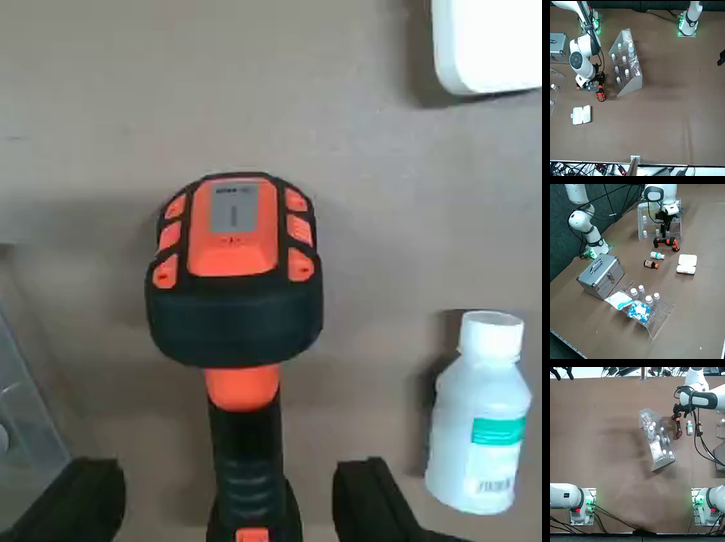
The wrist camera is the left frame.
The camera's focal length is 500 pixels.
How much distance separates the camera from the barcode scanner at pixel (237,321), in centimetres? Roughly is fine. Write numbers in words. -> seventeen centimetres
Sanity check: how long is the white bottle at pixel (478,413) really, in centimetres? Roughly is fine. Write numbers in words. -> ten centimetres
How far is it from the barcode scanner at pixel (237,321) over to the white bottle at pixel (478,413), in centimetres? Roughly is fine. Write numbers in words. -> fifteen centimetres
